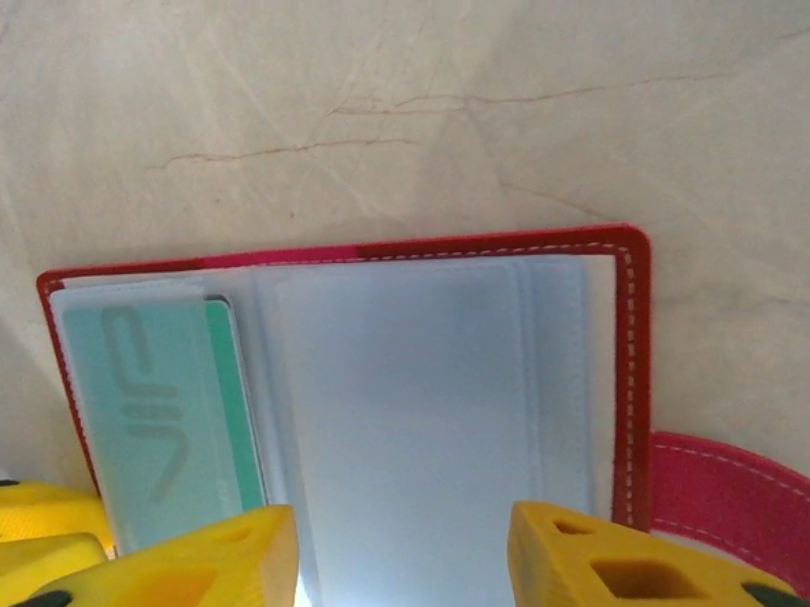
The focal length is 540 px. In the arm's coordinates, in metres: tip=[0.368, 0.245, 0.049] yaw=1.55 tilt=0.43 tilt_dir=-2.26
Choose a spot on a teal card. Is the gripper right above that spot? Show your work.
Teal card: pixel (156, 376)
Where the gripper would land: (438, 473)
Gap right in the picture ≈ -0.073 m
Gap up in the picture ≈ 0.015 m
Picture right, in the arm's axes = (cos(yaw), sin(yaw)) = (cos(1.55), sin(1.55)) = (0.021, 1.000)
Picture up, in the arm's axes = (-sin(yaw), cos(yaw)) = (-1.000, 0.021)
Move = gap right * picture right + gap up * picture up = -0.073 * (0.021, 1.000) + 0.015 * (-1.000, 0.021) = (-0.017, -0.073) m
Goal = tip + move = (0.368, 0.245) + (-0.017, -0.073) = (0.351, 0.172) m
Length of the move = sqrt((-0.017)^2 + (-0.073)^2) = 0.075 m
Lined up (within 0.02 m)? 0.075 >= 0.02, so no
